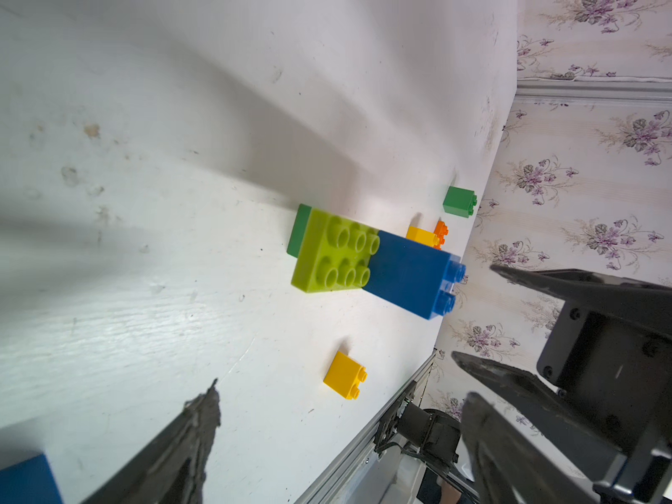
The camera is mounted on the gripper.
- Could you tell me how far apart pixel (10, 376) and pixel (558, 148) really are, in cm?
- It's about 98.5 cm.
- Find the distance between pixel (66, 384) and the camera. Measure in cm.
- Around 10.7 cm.
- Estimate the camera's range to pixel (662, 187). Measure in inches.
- I'd say 24.8 in.
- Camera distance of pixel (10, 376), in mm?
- The depth is 94 mm.
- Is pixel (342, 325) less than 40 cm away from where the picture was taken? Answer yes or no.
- Yes.
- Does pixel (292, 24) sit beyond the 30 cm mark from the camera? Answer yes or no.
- No.
